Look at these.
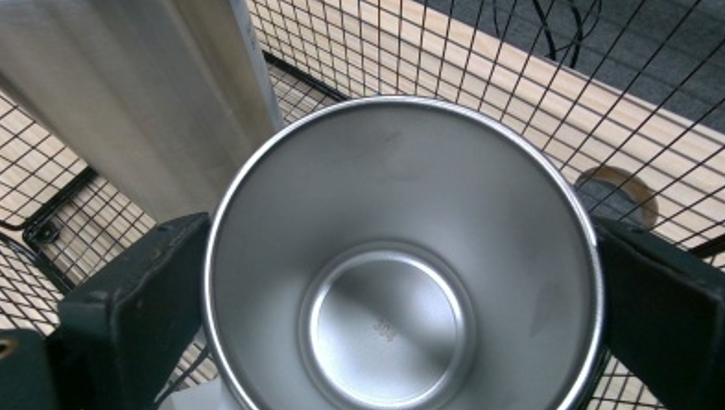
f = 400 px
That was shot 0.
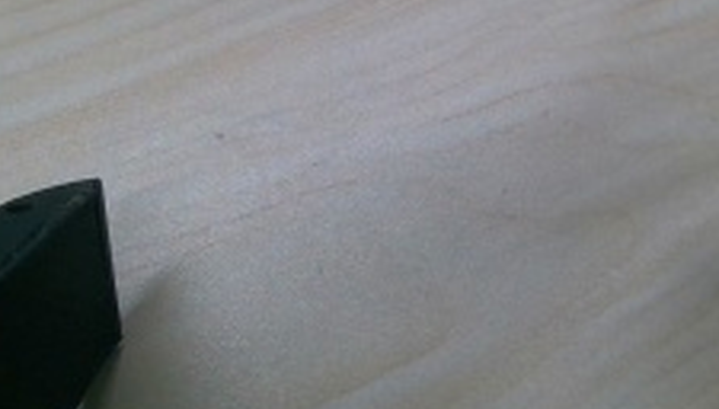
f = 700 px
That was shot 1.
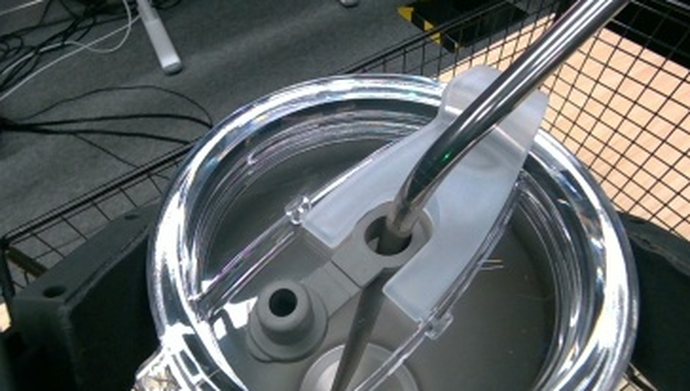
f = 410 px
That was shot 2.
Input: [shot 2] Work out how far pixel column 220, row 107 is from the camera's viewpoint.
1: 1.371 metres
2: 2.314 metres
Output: 1
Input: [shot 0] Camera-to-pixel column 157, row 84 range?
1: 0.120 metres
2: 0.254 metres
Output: 1
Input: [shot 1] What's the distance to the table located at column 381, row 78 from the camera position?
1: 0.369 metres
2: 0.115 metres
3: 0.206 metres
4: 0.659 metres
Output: 2
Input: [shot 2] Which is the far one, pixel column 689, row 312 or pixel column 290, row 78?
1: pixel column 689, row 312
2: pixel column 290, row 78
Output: 2
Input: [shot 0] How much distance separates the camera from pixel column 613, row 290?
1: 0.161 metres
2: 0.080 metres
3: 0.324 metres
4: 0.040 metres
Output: 2
